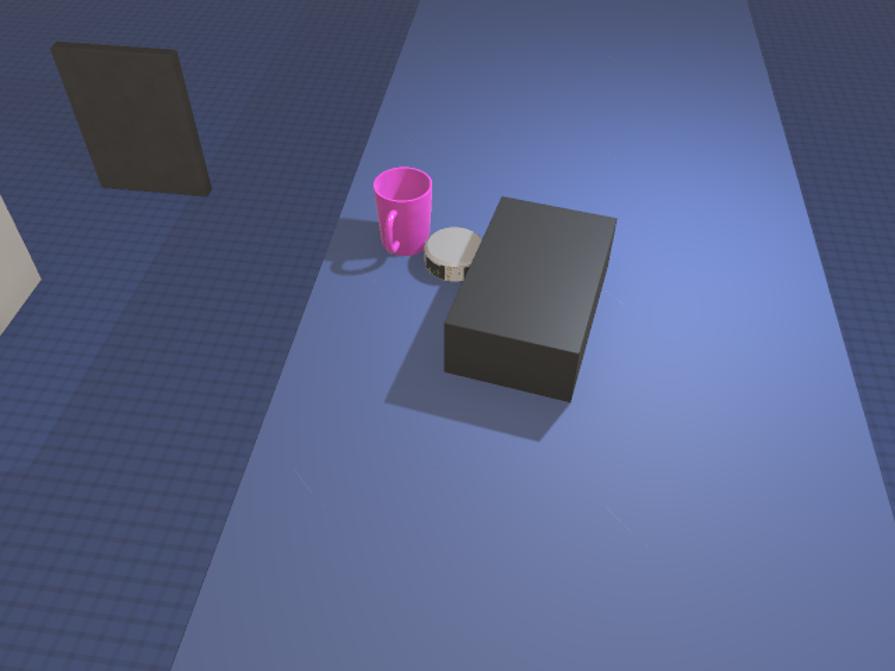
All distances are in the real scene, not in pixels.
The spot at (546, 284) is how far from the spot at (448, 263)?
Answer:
Approx. 16.5 cm
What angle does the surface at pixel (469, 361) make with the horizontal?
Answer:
Approx. 90 degrees
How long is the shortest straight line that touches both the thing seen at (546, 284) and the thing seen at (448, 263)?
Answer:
Approx. 0.6 cm
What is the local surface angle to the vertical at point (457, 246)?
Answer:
Approx. 90 degrees
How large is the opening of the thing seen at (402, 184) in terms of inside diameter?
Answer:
Approx. 7.5 cm
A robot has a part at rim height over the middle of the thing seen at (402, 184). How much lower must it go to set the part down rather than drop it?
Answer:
Approx. 9.4 cm
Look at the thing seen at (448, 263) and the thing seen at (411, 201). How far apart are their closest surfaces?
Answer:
Approx. 0.9 cm
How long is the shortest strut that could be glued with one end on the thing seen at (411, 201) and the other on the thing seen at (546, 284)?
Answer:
Approx. 9.3 cm
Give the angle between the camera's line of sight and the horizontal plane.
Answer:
Approx. 46 degrees
